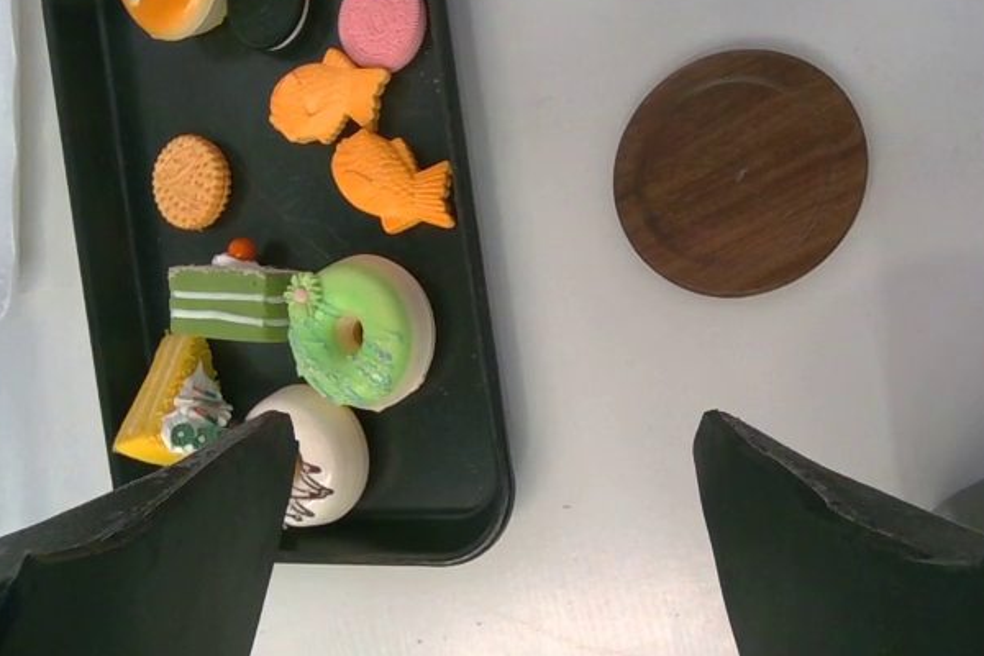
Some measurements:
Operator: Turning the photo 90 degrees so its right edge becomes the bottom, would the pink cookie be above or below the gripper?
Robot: above
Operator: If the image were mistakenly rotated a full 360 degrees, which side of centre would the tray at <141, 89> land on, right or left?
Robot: left
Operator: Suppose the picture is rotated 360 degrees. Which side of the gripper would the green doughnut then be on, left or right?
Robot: left
